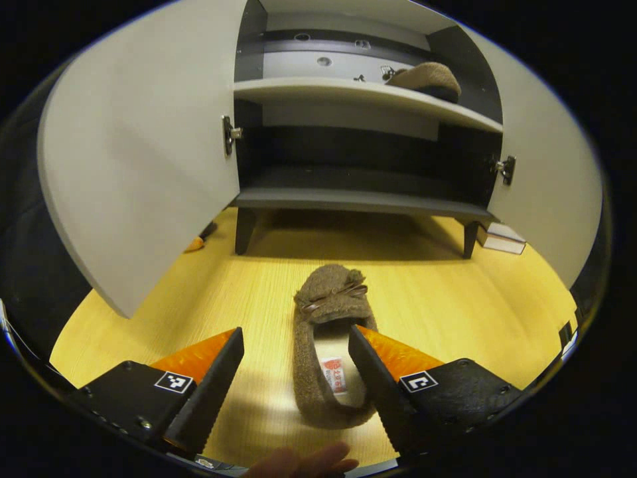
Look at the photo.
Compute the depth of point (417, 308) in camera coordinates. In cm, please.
Depth: 25.7 cm.
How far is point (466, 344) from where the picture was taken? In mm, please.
About 193 mm.
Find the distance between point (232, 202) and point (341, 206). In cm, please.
15.3 cm
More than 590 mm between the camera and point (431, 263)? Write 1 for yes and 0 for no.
0
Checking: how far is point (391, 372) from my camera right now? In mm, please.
Approximately 82 mm.
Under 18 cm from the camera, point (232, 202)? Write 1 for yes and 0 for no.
0
